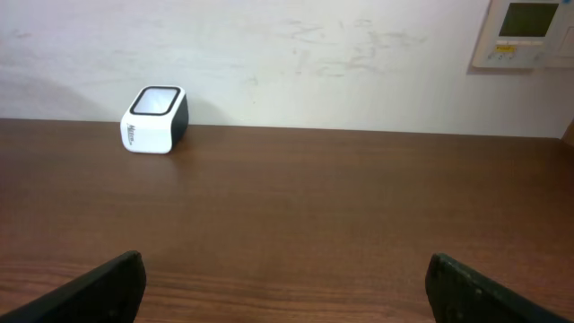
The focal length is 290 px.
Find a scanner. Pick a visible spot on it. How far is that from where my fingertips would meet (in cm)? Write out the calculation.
Where the fingertips would meet: at (283, 267), depth: about 9.5 cm
Scanner: at (154, 118), depth: about 49.3 cm
Forward = object depth - fingertip depth = 49.3 - 9.5 = 39.8 cm
Right of the fingertips: about -22.0 cm
Down from the fingertips: about -10.5 cm
Straight-line distance = sqrt(forward^2 + right^2 + down^2) = sqrt(39.8^2 + (-22.0)^2 + (-10.5)^2) = 46.7 cm
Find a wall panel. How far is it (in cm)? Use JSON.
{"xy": [525, 31], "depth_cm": 53.5}
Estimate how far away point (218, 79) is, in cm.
59.4
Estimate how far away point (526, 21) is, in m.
0.526
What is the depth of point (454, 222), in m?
0.378
